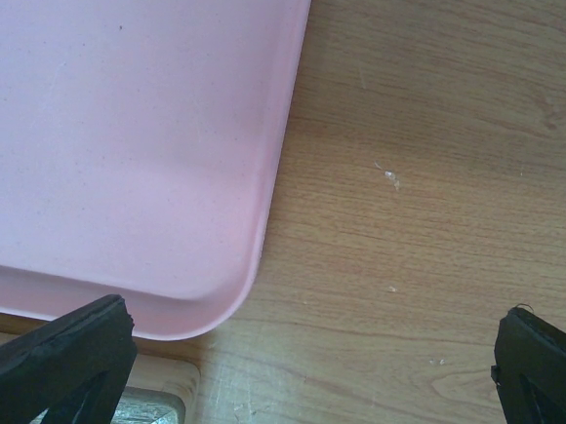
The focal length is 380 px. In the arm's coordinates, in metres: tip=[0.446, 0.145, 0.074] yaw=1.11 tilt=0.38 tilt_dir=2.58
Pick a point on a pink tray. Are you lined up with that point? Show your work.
Pink tray: at (148, 68)
Going straight down, the gripper lands at: (311, 262)
Offset right in the image ≈ -0.063 m
Offset up in the image ≈ 0.076 m
Image right, in the arm's axes = (cos(yaw), sin(yaw)) = (cos(1.11), sin(1.11)) = (0.445, 0.896)
Image up, in the arm's axes = (-sin(yaw), cos(yaw)) = (-0.896, 0.445)
Move = offset right × image right + offset up × image up = -0.063 × (0.445, 0.896) + 0.076 × (-0.896, 0.445) = (-0.096, -0.023) m
Goal = tip + move = (0.446, 0.145) + (-0.096, -0.023) = (0.350, 0.122) m
Length of the move = √((-0.096)² + (-0.023)²) = 0.099 m
Lined up (within 0.02 m)? 0.099 ≥ 0.02, so no
